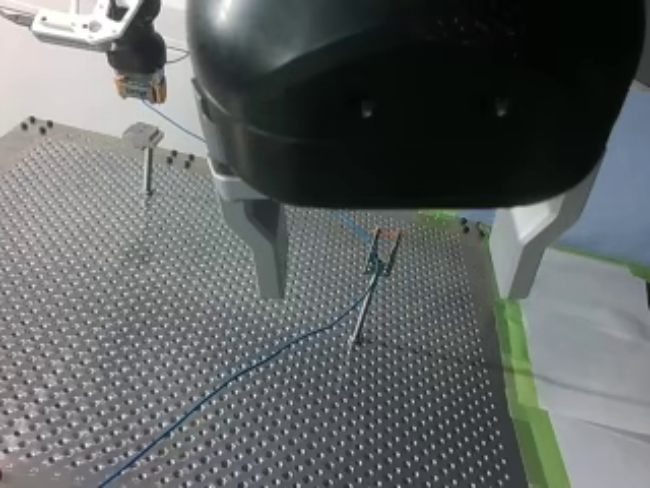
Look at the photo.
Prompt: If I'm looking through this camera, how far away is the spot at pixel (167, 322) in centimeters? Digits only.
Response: 73.4

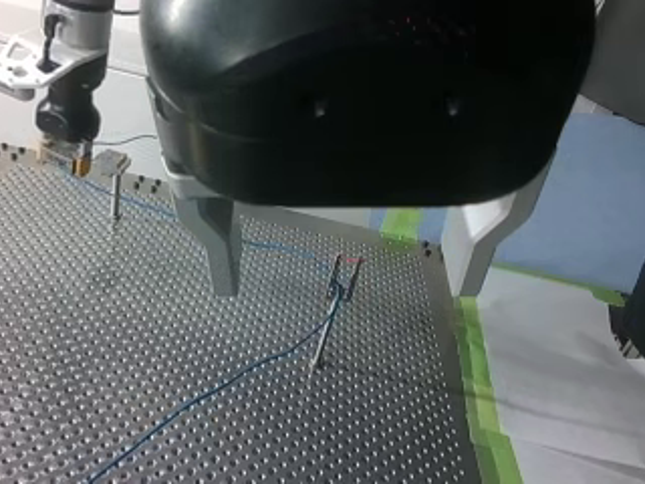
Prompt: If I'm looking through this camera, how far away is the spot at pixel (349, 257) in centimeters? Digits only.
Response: 102.4

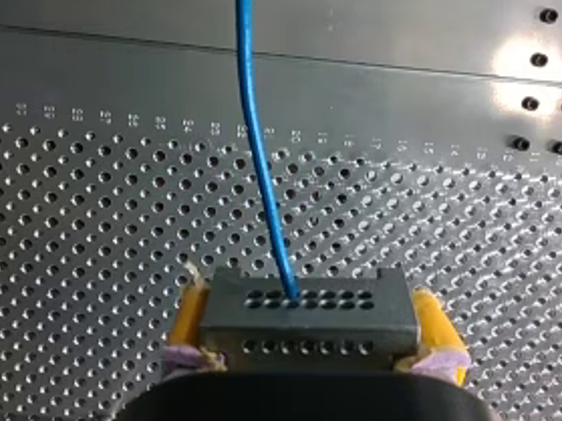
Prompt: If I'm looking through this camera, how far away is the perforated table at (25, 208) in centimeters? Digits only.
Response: 47.0

